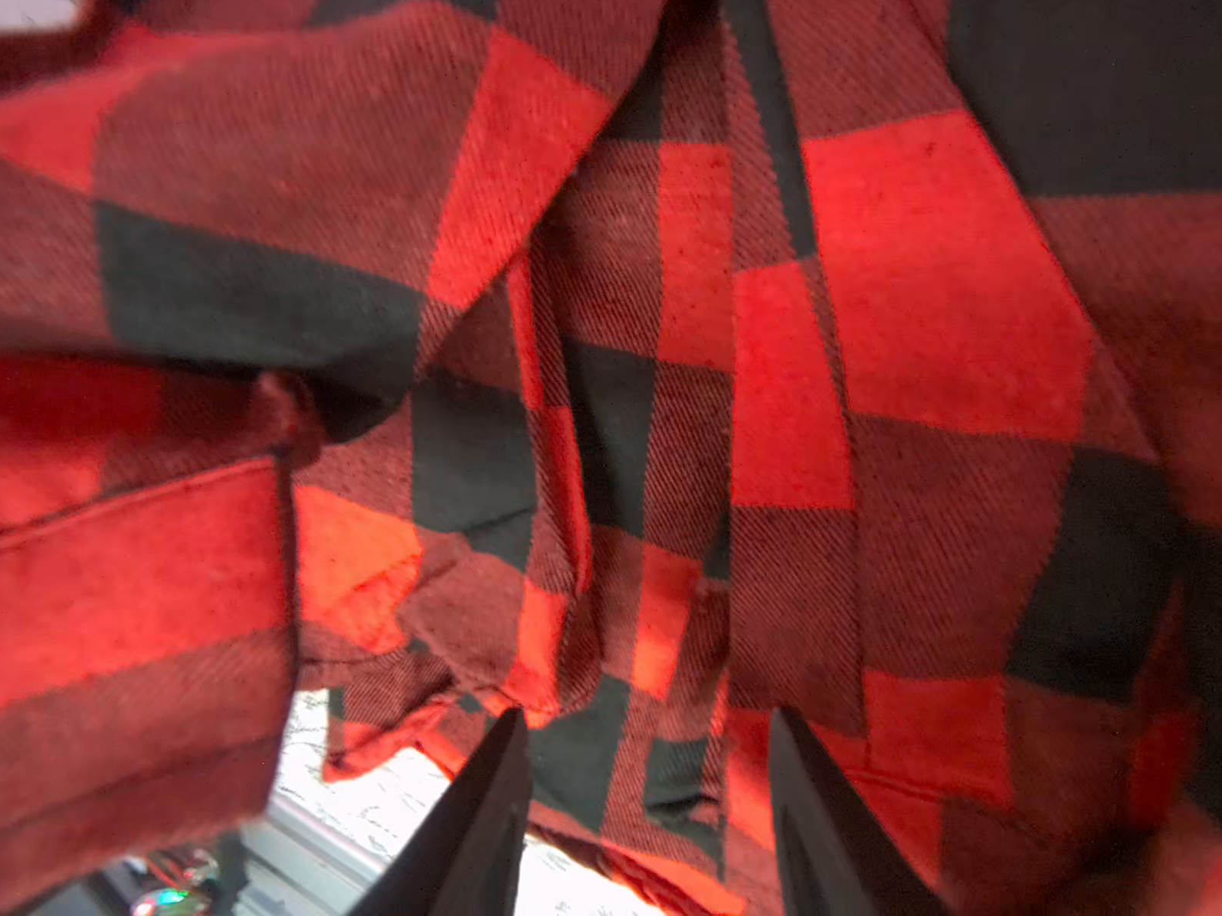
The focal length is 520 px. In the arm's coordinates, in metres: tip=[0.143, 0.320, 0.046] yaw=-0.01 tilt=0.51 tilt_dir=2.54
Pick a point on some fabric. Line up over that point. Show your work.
Fabric: pixel (833, 349)
Spot straight below the gripper: (688, 669)
Offset right in the image ~ 0.027 m
Offset up in the image ~ 0.066 m
Image right, in the arm's axes = (cos(yaw), sin(yaw)) = (cos(-0.01), sin(-0.01)) = (1.000, -0.010)
Image up, in the arm's axes = (-sin(yaw), cos(yaw)) = (0.010, 1.000)
Move = offset right * image right + offset up * image up = 0.027 * (1.000, -0.010) + 0.066 * (0.010, 1.000) = (0.028, 0.066) m
Target = tip + move = (0.143, 0.320) + (0.028, 0.066) = (0.171, 0.386) m
Length of the move = sqrt(0.028**2 + 0.066**2) = 0.072 m
Lined up before the move (within 0.02 m)? 0.072 >= 0.02, so no
